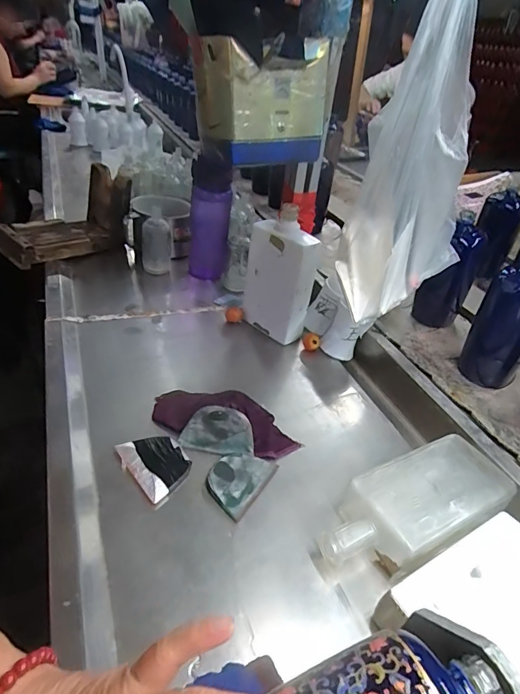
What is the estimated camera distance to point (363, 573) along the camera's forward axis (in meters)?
0.42

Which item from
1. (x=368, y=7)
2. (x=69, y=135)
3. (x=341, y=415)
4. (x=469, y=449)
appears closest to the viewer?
(x=469, y=449)

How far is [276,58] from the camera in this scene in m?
0.50

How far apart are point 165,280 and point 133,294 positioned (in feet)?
0.22

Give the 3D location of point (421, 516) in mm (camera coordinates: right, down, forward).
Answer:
(155, 162, 412)

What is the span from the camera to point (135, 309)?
2.423 ft

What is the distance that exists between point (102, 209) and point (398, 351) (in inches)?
26.37

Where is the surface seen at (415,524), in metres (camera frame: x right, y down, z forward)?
(0.147, 0.168, 0.407)

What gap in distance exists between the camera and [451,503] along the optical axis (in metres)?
0.43

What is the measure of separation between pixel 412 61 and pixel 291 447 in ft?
1.37

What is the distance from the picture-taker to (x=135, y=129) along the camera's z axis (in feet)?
5.01

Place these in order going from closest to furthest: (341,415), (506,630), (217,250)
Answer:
(506,630) → (341,415) → (217,250)

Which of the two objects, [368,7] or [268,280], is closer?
[268,280]

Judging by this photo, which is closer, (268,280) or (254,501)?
(254,501)

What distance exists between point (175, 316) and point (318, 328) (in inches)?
9.79

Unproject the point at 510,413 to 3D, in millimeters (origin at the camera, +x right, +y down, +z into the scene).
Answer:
(343, 91, 588)

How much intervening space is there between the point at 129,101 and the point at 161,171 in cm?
160.1

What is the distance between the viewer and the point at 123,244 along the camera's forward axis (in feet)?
3.04

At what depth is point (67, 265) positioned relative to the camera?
825 millimetres

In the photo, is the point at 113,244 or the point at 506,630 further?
the point at 113,244

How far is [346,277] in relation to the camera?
0.50 metres

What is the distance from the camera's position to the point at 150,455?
1.573ft

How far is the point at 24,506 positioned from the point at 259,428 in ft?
2.51
